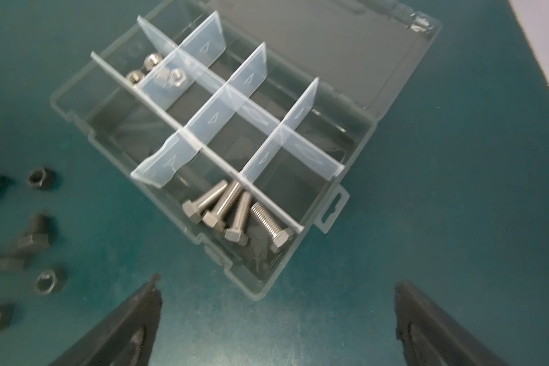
If you cropped inward from the right edge of this photo, which would be cut off first, the bolt @ 278,234 or the black nut @ 41,178?
the bolt
Sliding the bolt @ 278,234 toward the black nut @ 41,178? Push it left or right, as the camera sees it?
left
If a banner gradually covered the image from the top down, which of the black nut @ 41,178 or the bolt @ 278,234 would be hidden first?
the black nut
